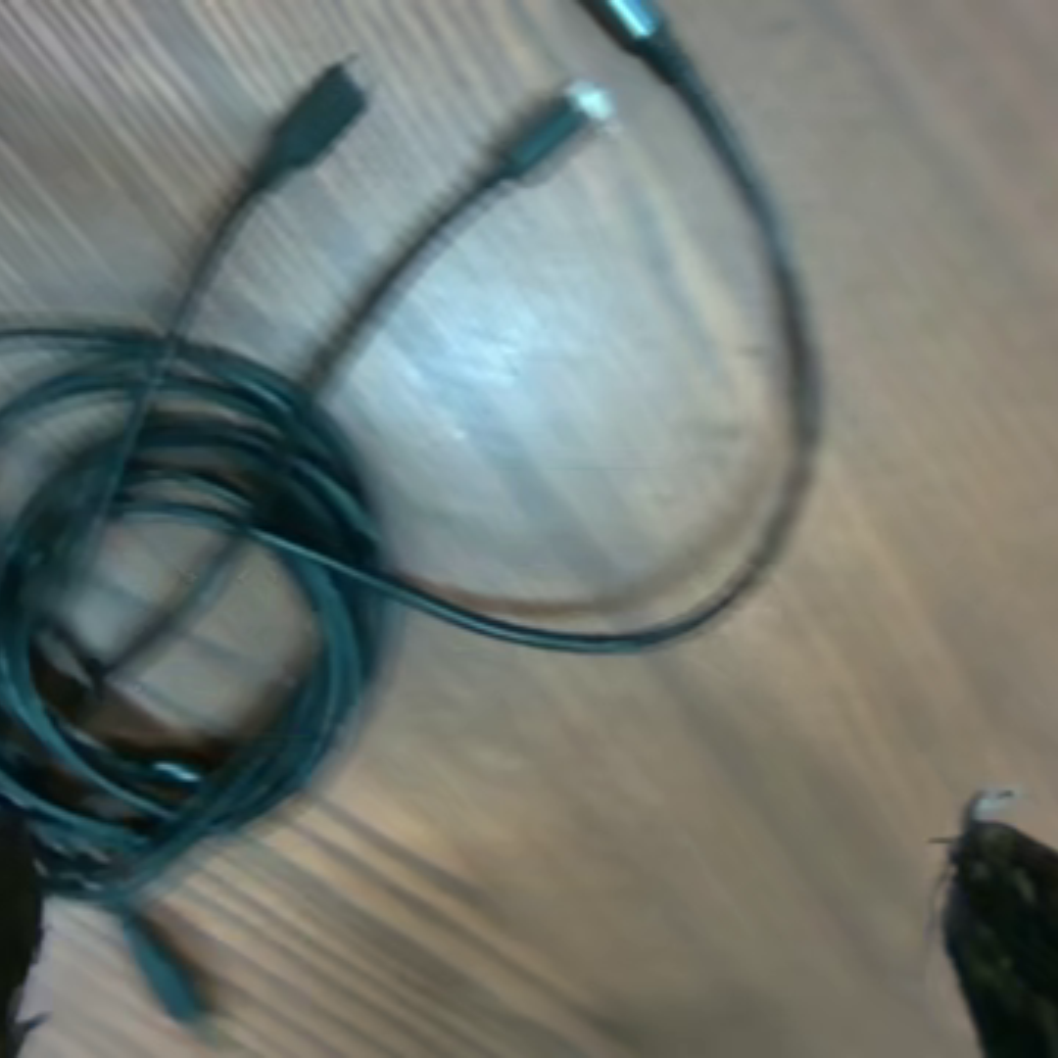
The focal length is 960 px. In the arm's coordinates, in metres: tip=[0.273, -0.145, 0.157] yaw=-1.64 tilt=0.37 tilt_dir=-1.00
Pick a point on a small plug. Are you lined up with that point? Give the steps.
Small plug: at (574, 113)
Spot straight below the gripper: (309, 518)
Offset right in the image: about 0.070 m
Offset up in the image: about 0.102 m
Image right, in the arm's axes = (cos(yaw), sin(yaw)) = (cos(-1.64), sin(-1.64)) = (-0.069, -0.998)
Image up, in the arm's axes = (-sin(yaw), cos(yaw)) = (0.998, -0.069)
Move = offset right * image right + offset up * image up = 0.070 * (-0.069, -0.998) + 0.102 * (0.998, -0.069) = (0.097, -0.077) m
Target = tip + move = (0.273, -0.145) + (0.097, -0.077) = (0.370, -0.222) m
Distance to move = sqrt(0.097^2 + (-0.077)^2) = 0.124 m
Lined up (within 0.02 m)? 0.124 >= 0.02, so no
